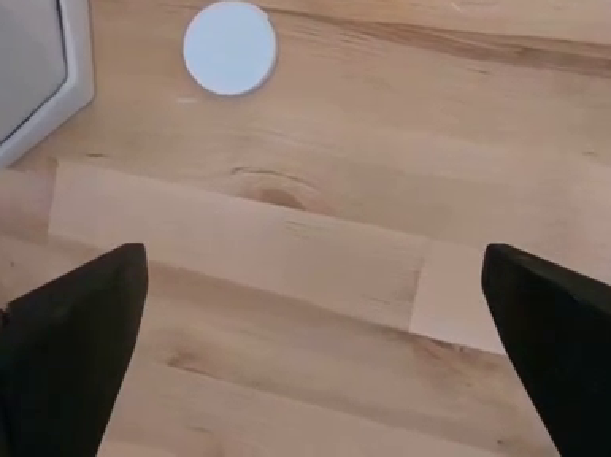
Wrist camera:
Width-wise, the round white cap near (232, 35) comes in at 2 inches.
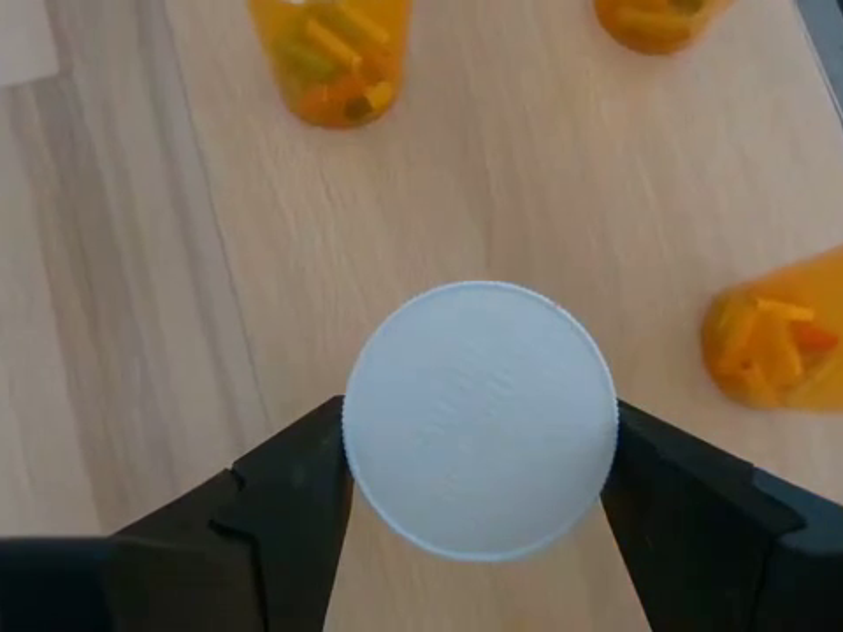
Width-wise, the white cap near (483, 397) comes in at 2 inches.
